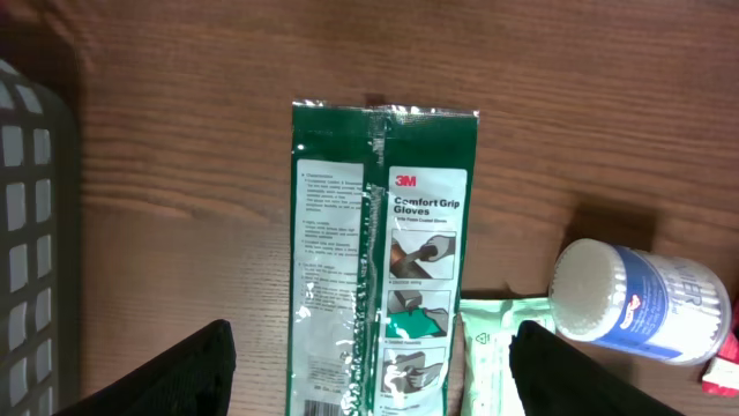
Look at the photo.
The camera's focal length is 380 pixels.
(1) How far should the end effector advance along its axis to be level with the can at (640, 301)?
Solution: approximately 12.2cm
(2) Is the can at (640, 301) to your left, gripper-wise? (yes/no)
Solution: no
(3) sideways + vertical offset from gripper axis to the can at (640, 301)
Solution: right by 17.6cm and down by 9.0cm
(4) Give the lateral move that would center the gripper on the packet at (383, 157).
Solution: right by 0.9cm
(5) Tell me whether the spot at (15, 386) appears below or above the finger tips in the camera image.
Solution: below
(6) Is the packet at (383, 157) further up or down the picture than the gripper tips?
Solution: up
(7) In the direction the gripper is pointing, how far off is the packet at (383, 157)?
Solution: approximately 19.9cm
